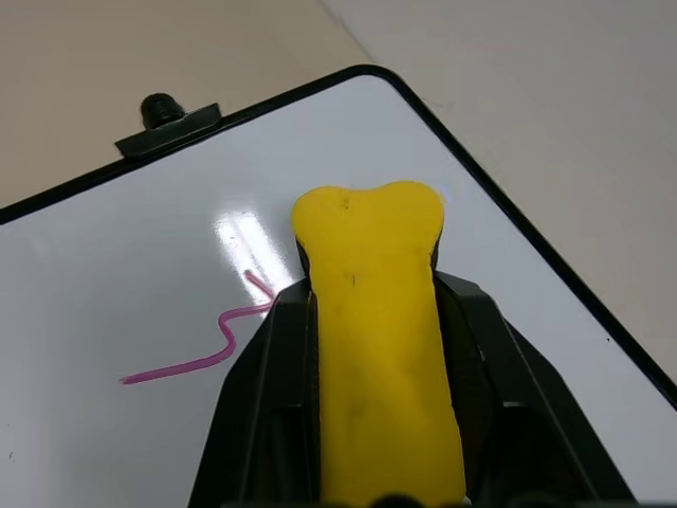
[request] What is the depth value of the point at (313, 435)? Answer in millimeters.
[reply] 66mm
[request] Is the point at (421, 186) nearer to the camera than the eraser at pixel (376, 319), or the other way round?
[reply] the eraser at pixel (376, 319)
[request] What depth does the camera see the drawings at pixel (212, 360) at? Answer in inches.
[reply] 4.1in
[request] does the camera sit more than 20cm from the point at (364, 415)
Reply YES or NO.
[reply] NO
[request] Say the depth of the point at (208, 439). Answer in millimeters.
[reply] 61mm
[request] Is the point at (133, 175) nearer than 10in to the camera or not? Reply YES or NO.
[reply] YES
